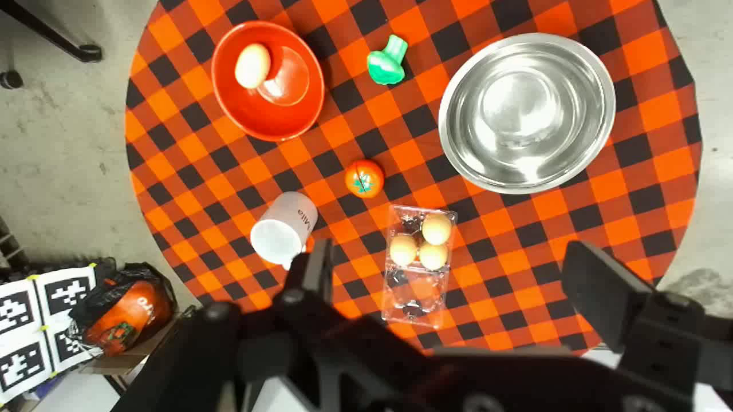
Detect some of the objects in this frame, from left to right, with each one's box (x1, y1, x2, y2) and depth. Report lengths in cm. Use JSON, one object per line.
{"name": "black and white marker board", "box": [0, 267, 96, 405], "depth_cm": 162.0}
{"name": "red bowl", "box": [212, 21, 325, 141], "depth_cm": 62.8}
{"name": "white mug", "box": [250, 192, 318, 270], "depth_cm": 62.2}
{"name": "red tomato", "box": [345, 160, 384, 198], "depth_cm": 61.5}
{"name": "green plastic toy", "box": [367, 35, 407, 85], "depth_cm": 53.0}
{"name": "clear plastic egg carton", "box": [382, 205, 458, 328], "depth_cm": 73.6}
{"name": "brown egg", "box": [389, 234, 417, 266], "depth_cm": 65.3}
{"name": "brown egg", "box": [419, 243, 448, 271], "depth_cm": 63.2}
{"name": "brown egg", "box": [422, 213, 452, 245], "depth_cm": 62.0}
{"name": "silver metal bowl", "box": [439, 33, 616, 194], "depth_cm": 56.9}

